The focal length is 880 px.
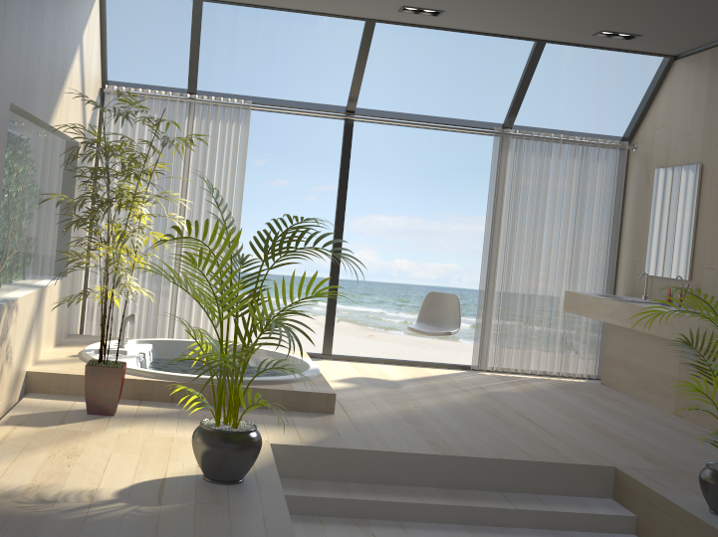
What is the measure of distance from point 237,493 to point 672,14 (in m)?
4.39

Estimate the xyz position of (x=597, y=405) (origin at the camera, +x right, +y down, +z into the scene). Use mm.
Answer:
(1746, 1005, 6655)

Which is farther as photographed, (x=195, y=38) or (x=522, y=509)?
(x=195, y=38)

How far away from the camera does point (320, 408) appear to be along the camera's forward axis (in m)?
5.32

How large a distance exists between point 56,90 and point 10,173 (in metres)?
0.95

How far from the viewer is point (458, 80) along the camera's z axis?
58.2ft

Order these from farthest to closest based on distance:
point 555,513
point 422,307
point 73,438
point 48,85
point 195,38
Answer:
point 422,307
point 195,38
point 48,85
point 555,513
point 73,438

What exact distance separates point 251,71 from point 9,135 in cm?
1354

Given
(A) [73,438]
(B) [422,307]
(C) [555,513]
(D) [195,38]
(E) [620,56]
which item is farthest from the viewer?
(E) [620,56]

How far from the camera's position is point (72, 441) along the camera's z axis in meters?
4.10

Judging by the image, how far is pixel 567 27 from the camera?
6.55 meters

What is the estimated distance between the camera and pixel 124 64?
1642 cm

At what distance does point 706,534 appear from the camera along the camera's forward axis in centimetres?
393

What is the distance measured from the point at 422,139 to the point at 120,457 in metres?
14.5

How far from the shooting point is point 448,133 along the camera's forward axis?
17783 millimetres

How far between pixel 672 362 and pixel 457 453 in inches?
105

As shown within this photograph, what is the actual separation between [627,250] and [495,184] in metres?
1.29

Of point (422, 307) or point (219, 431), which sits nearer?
point (219, 431)

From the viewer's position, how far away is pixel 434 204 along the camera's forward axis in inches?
702

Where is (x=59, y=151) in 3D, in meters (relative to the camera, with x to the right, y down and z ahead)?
(-1.96, -0.77, 5.65)

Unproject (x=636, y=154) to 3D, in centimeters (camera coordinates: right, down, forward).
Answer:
(238, -98, 772)

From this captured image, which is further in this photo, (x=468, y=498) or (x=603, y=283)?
(x=603, y=283)

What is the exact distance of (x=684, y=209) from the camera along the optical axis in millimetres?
6857
